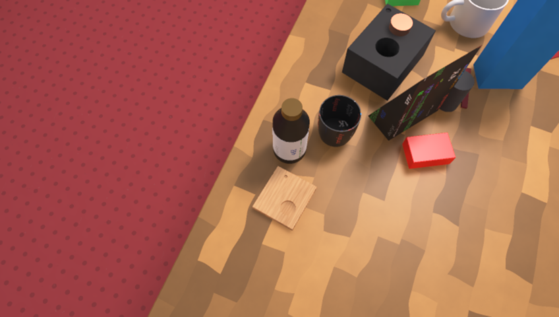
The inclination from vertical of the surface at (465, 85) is 90°.
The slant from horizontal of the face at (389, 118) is 90°.
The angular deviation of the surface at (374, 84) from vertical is 0°.
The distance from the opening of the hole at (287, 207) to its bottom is 0.005 meters.
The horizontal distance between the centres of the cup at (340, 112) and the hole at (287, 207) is 0.162 meters.
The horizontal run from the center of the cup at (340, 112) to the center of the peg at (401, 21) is 0.205 meters.
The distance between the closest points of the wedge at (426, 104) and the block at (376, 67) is 0.005 meters.
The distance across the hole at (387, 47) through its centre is 0.042 meters.
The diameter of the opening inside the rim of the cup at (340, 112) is 0.065 meters.
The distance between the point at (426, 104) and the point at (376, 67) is 0.105 meters.
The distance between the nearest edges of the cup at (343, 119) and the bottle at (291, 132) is 0.024 meters.
